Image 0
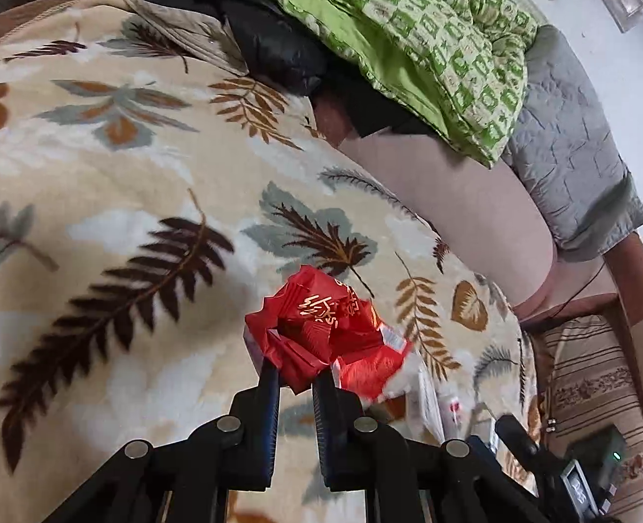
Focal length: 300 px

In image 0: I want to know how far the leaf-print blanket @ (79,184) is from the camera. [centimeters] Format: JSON {"answer_cm": 16.7}
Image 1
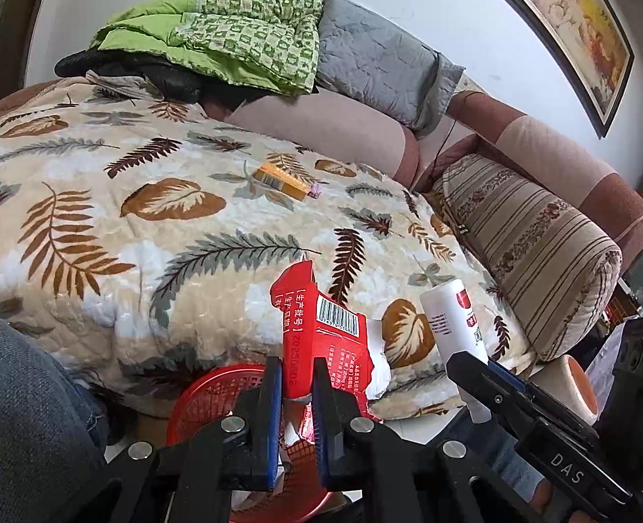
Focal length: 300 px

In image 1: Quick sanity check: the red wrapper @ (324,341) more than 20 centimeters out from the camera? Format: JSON {"answer": false}
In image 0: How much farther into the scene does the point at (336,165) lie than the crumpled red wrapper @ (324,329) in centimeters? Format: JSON {"answer_cm": 30.0}
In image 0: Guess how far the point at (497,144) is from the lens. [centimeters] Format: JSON {"answer_cm": 42.8}
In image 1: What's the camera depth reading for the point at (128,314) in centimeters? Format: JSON {"answer_cm": 25.6}
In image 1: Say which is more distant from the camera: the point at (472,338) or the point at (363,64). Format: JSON {"answer": "point at (363,64)"}
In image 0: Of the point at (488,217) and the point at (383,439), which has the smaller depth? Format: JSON {"answer": "point at (383,439)"}
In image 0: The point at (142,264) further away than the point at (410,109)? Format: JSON {"answer": false}
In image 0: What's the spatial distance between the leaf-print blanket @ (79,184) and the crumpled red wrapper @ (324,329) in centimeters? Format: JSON {"answer_cm": 20.6}
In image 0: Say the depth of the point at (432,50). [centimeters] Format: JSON {"answer_cm": 35.4}
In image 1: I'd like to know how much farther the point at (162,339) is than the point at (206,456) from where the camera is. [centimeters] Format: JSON {"answer_cm": 22.4}
